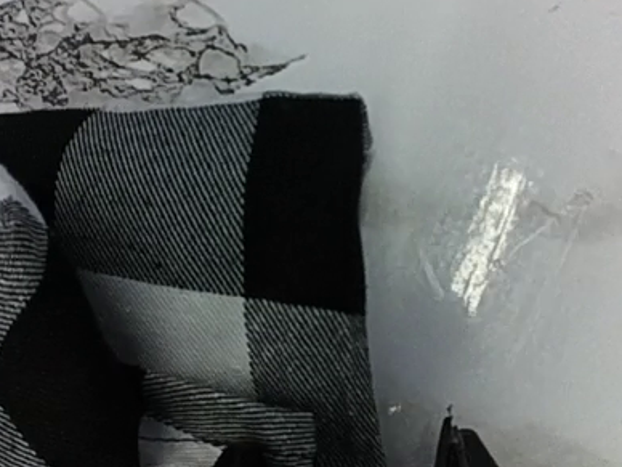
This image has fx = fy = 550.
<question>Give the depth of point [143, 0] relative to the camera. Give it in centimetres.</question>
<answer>15.0 centimetres</answer>
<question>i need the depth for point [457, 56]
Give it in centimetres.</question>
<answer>12.7 centimetres</answer>
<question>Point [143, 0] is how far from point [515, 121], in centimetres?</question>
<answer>11.1 centimetres</answer>
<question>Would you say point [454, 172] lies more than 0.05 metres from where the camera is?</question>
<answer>yes</answer>
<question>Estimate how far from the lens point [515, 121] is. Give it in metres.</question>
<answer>0.122 metres</answer>
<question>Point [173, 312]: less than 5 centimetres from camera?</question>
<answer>no</answer>
